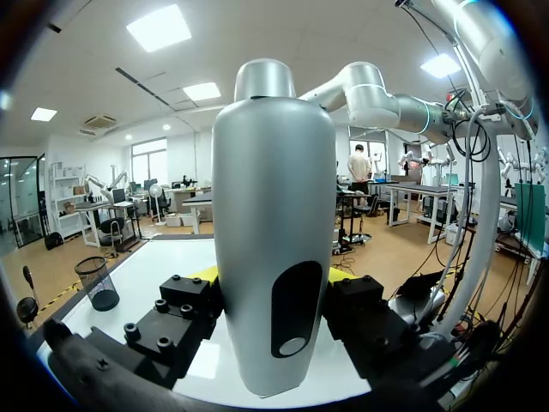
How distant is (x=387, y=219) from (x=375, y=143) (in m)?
2.694

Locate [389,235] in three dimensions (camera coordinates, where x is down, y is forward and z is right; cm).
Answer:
(55.5, 241.0, 181.4)

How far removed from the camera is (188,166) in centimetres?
500.7

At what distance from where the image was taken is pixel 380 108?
0.356 m

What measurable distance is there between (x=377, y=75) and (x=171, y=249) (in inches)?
33.24

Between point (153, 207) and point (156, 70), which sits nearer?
point (156, 70)

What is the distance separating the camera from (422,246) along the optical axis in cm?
181.0

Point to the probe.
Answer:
[274,258]

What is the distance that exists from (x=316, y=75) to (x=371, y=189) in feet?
9.203

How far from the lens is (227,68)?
6.954 ft

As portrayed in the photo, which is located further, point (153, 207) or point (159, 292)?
point (153, 207)

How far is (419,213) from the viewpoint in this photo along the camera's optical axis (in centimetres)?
308.1

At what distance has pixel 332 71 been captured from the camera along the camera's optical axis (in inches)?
90.59

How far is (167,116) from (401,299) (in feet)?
15.895

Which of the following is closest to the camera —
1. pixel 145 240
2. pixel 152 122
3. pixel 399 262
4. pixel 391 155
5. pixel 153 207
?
pixel 399 262

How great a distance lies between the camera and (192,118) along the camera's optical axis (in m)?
3.884

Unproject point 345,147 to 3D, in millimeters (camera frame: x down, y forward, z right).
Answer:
(-1499, 4676, 2004)

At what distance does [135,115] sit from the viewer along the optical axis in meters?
2.903
